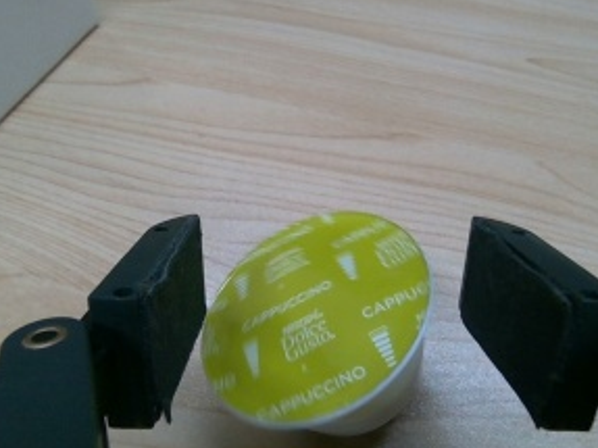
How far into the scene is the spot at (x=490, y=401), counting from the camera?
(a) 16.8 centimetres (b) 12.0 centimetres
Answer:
b
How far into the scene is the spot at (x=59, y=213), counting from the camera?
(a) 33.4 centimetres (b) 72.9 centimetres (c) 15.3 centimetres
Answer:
c
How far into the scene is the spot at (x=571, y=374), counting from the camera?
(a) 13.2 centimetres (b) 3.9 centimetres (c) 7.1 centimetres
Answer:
c
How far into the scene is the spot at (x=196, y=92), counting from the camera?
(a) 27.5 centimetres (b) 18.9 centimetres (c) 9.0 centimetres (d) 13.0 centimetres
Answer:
b
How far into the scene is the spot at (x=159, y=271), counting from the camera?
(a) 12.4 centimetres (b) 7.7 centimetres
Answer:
b
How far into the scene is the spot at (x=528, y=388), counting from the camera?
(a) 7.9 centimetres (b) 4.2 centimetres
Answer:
a
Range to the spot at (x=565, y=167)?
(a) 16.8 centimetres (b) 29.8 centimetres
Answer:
a
